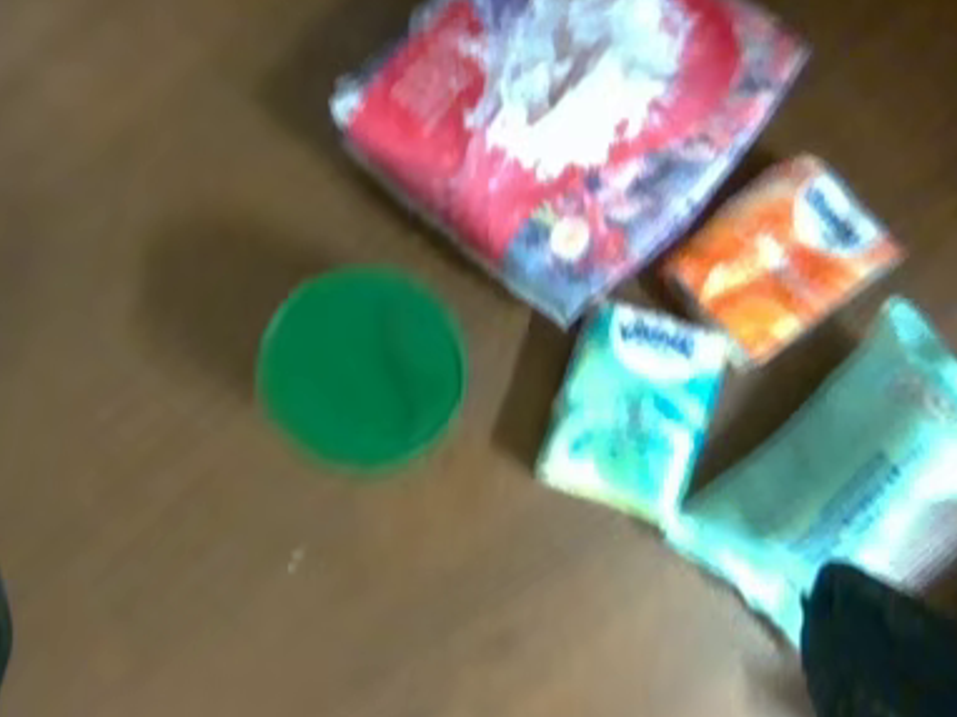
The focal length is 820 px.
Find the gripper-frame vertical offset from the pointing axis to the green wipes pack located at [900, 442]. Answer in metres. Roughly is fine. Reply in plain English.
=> The TCP, moving up or down in the gripper's own frame to center on the green wipes pack located at [900, 442], needs to go 0.09 metres down.
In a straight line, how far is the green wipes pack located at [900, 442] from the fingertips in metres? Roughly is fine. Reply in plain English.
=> The green wipes pack located at [900, 442] is 0.26 metres away.
